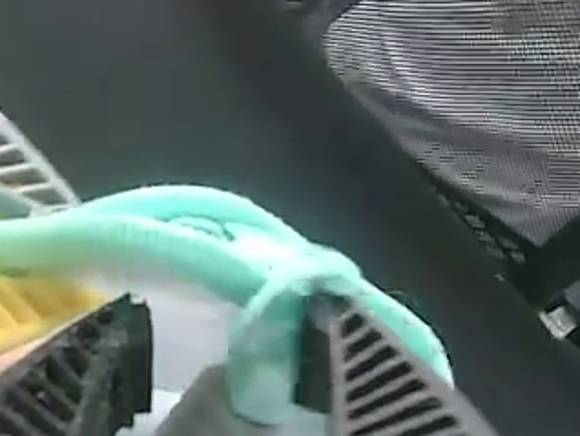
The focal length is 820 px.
[request] Find the depth of the surface at (320, 207).
1) 47.9 cm
2) 23.5 cm
3) 11.5 cm
[reply] 1
[request] How much farther away does the surface at (243, 81) sit than the surface at (252, 332)?
1) 3.7 cm
2) 8.0 cm
3) 37.8 cm
4) 17.4 cm
[reply] 3
[request] Camera distance of the surface at (378, 431)?
1) 79.1 cm
2) 40.3 cm
3) 10.5 cm
4) 20.6 cm
[reply] 3
[request] Looking at this photo, is the surface at (186, 168) or the surface at (325, 128) farther from where the picture was taken?
1) the surface at (186, 168)
2) the surface at (325, 128)
[reply] 2
[request] How far apart, point to point, are the surface at (186, 168) and the surface at (243, 81)?
1) 9.7 cm
2) 5.7 cm
3) 27.9 cm
4) 16.4 cm
[reply] 1
[request] Tell me how far it is between the surface at (320, 207) and the surface at (163, 146).
1) 17.3 cm
2) 9.9 cm
[reply] 2
